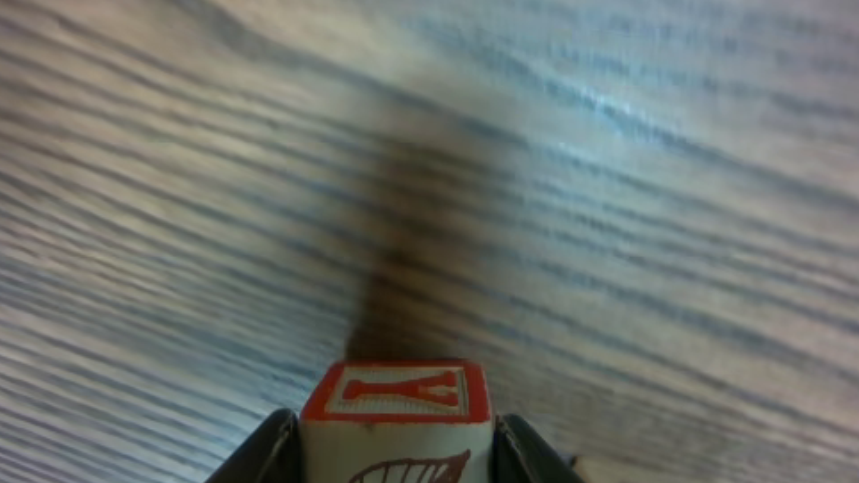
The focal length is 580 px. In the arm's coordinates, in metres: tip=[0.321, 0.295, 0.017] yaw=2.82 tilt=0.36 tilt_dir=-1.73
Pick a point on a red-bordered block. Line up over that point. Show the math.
Red-bordered block: pixel (419, 389)
Where the gripper would land: (394, 444)
Error right in the picture ≈ 0.004 m
Error up in the picture ≈ 0.008 m
Picture right, in the arm's axes = (cos(yaw), sin(yaw)) = (cos(2.82), sin(2.82)) = (-0.949, 0.316)
Picture up, in the arm's axes = (-sin(yaw), cos(yaw)) = (-0.316, -0.949)
Move = error right * picture right + error up * picture up = 0.004 * (-0.949, 0.316) + 0.008 * (-0.316, -0.949) = (-0.006, -0.006) m
Target = tip + move = (0.321, 0.295) + (-0.006, -0.006) = (0.315, 0.289) m
Distance to move = sqrt((-0.006)^2 + (-0.006)^2) = 0.008 m
Lined up before the move (within 0.02 m)? 0.008 < 0.02, so yes
